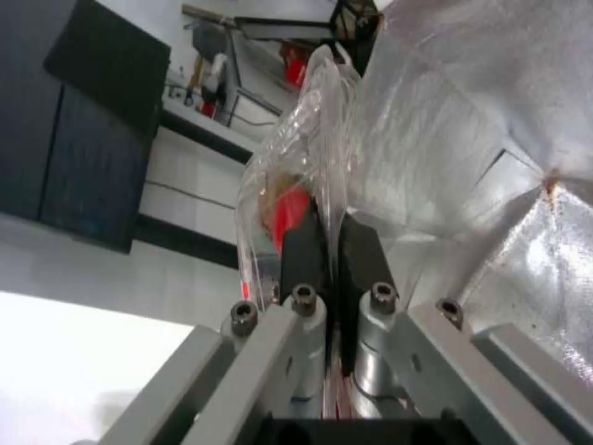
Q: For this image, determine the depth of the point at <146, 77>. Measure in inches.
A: 38.2 in
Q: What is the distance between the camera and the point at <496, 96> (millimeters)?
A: 228 mm
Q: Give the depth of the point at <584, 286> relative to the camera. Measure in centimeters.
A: 29.6 cm
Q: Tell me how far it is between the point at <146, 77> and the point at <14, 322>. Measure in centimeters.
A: 62.4 cm
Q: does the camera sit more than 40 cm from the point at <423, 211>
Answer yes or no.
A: no
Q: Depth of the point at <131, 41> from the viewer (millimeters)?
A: 1035 mm
